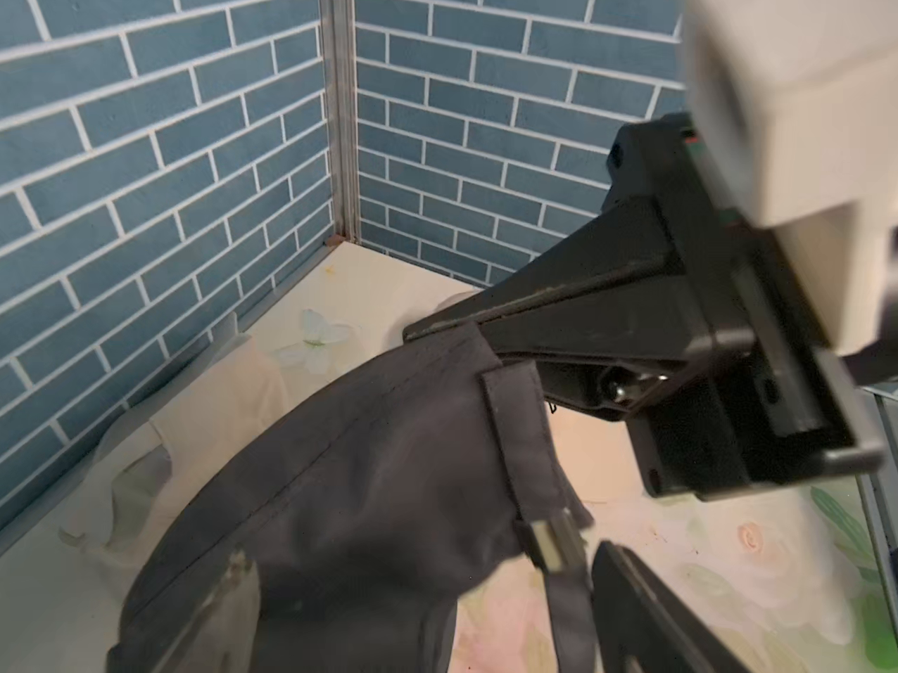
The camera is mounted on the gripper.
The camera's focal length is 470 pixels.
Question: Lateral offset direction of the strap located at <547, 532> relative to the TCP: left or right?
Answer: right

